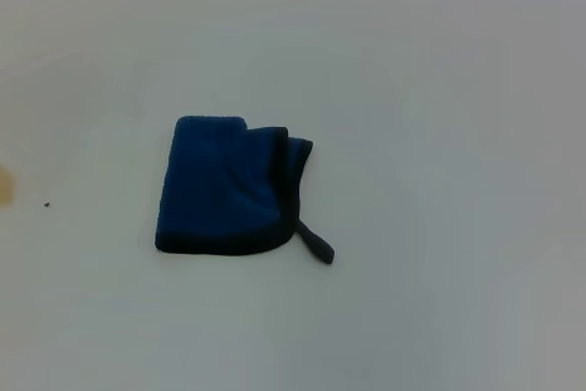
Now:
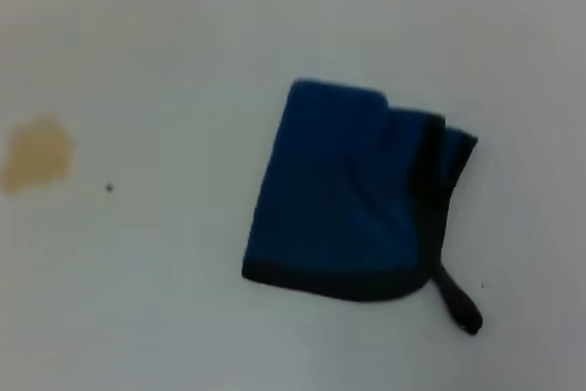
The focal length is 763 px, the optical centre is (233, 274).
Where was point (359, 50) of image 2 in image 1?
[223, 101]
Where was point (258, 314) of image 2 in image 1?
[171, 272]
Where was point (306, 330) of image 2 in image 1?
[208, 277]
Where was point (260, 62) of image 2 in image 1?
[153, 114]
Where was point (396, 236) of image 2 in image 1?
[265, 206]
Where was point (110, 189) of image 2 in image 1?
[47, 205]
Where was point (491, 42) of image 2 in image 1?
[314, 88]
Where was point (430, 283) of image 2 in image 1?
[295, 235]
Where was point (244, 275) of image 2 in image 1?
[157, 247]
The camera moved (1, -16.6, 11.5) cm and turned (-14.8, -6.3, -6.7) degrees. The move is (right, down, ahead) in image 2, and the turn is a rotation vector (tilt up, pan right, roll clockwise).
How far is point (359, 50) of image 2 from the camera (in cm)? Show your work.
Same point in image 1: (223, 101)
Lens distortion: small
With the camera's turn undone = (223, 101) rotated by (14.8, 6.3, 6.7) degrees = (346, -121)
Shift in y = -121 − 50 = -171 px
Pixels from centre = -121 − 274 = -395 px
Depth = (focal length × move down − pixels from centre × move ahead) / shift = (763 × (-16.6) − (-395) × 11.5) / (-171) = (-12665.8 − (-4542.5)) / (-171) = -8123.3 / (-171) = 47.5 cm
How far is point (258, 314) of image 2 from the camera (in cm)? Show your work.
Same point in image 1: (171, 272)
Lens distortion: small
With the camera's turn undone = (171, 272) rotated by (14.8, 6.3, 6.7) degrees = (267, 68)
Shift in y = 68 − 314 = -246 px
Pixels from centre = 68 − 274 = -206 px
Depth = (focal length × move down − pixels from centre × move ahead) / shift = (763 × (-16.6) − (-206) × 11.5) / (-246) = (-12665.8 − (-2369)) / (-246) = -10296.8 / (-246) = 41.9 cm
